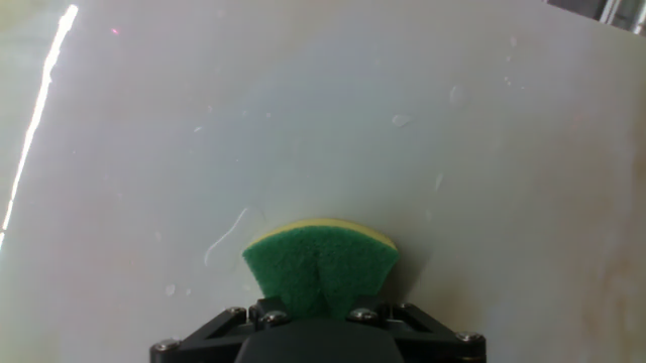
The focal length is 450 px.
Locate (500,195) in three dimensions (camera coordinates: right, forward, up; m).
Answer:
(0.102, 0.267, -0.010)

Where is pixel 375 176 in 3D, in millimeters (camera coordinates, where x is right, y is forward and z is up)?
(29, 263, 0)

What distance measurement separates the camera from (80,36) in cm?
24.9

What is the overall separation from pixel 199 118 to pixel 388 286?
0.477 feet

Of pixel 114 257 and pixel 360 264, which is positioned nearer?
pixel 360 264

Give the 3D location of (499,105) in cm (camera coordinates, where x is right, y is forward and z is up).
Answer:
(10.0, 26.3, 4.2)

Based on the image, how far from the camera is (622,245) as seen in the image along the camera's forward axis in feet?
0.893

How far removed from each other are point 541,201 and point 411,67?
0.109m

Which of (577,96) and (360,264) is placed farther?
(577,96)

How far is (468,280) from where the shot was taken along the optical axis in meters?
0.269

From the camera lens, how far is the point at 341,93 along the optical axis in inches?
10.18

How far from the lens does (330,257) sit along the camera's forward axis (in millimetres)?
180

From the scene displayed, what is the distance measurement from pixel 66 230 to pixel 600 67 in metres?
0.317

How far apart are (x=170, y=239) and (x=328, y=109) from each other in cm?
11.6

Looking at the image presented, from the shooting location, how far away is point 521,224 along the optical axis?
0.268 m

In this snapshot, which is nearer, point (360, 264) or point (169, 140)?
point (360, 264)

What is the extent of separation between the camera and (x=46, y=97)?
25.0 cm

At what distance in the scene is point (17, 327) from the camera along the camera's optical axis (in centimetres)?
25.6

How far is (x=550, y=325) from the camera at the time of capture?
27.3cm

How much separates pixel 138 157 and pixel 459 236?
7.43 inches

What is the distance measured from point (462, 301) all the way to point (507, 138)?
0.325 ft
